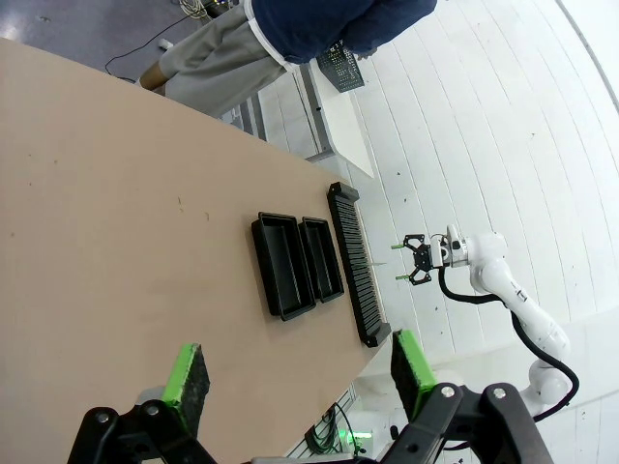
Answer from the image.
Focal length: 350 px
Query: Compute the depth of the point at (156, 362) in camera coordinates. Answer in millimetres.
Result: 349
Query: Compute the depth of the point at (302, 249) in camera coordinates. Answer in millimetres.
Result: 697
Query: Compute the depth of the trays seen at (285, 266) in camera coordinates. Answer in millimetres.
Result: 667
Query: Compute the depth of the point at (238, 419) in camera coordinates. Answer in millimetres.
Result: 435
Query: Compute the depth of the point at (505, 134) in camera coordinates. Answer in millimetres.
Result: 1791
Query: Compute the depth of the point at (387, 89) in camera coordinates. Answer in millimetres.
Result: 2139
